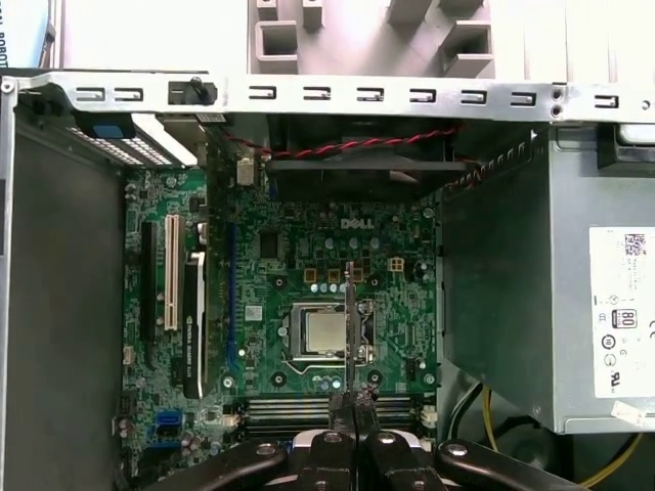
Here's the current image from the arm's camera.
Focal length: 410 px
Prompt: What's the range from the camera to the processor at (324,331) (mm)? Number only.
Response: 313

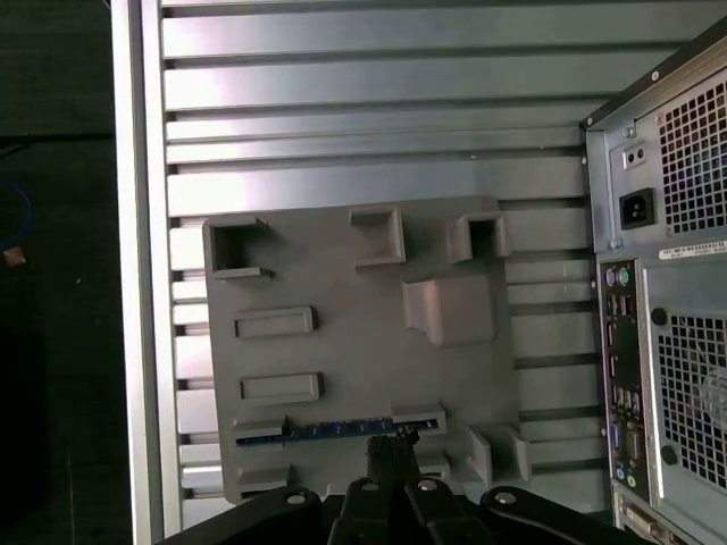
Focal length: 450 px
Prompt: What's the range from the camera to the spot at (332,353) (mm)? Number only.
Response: 322

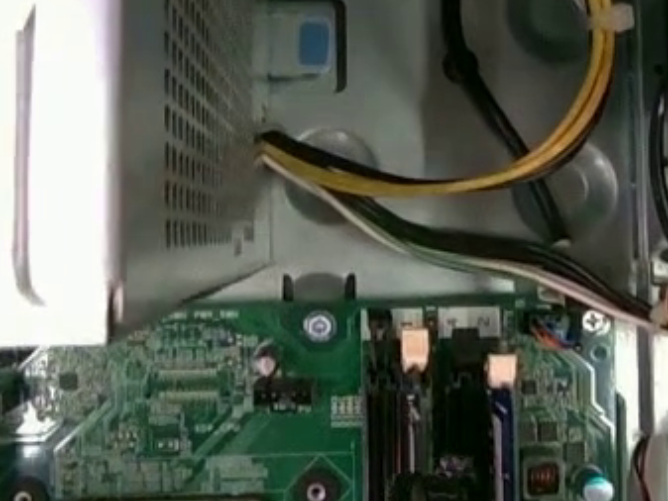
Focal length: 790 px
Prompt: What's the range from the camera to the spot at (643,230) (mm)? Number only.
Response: 214

